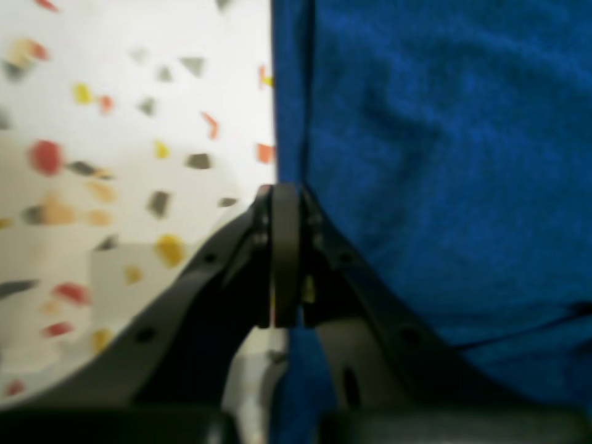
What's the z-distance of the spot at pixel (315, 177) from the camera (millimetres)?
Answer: 144 millimetres
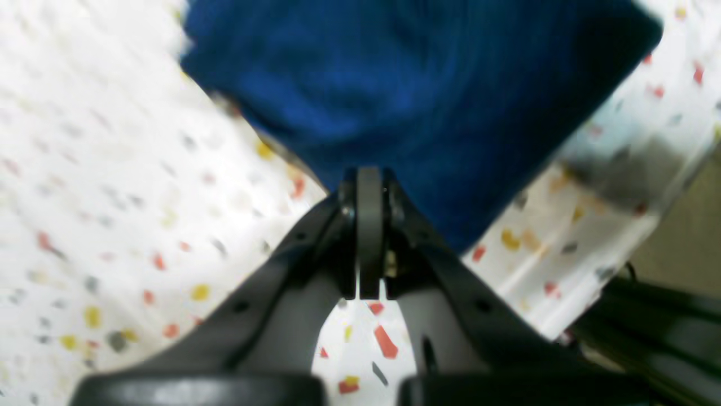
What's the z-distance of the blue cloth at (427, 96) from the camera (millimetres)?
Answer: 189 millimetres
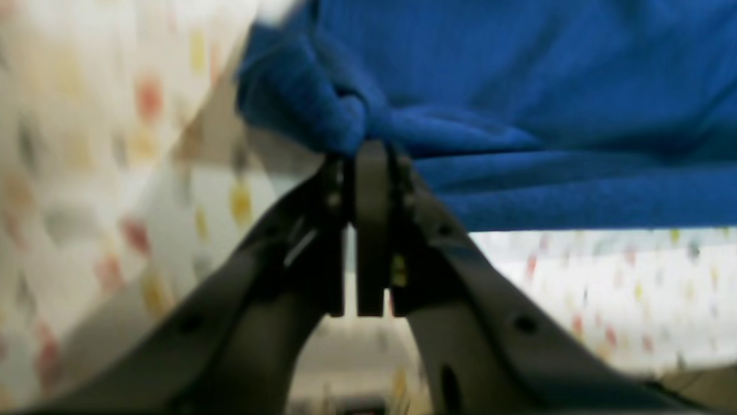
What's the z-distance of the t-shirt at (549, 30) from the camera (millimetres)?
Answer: 234 millimetres
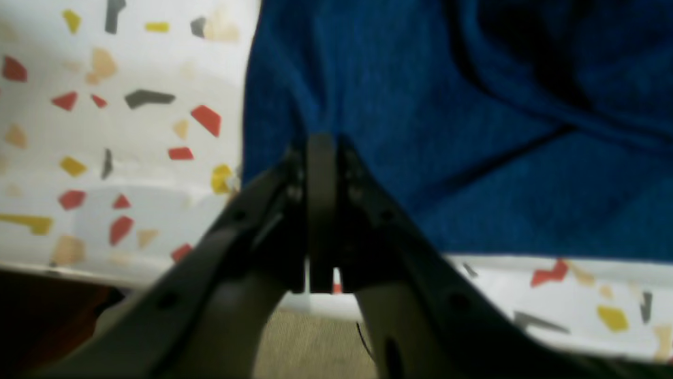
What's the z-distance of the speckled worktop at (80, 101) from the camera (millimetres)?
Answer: 144 millimetres
